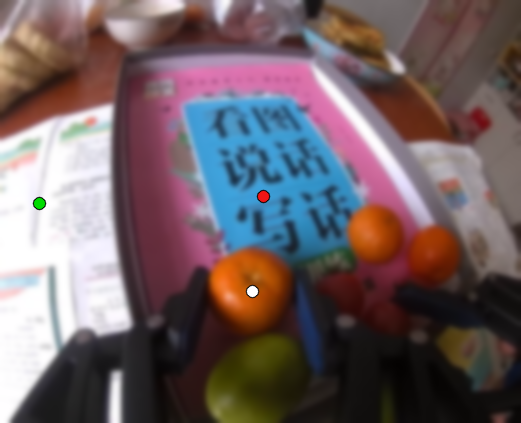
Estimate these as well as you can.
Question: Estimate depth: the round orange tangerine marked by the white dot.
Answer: Around 97 millimeters.

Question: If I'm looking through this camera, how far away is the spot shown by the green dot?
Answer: It's about 130 millimeters away.

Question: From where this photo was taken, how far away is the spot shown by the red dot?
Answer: Maybe 164 millimeters.

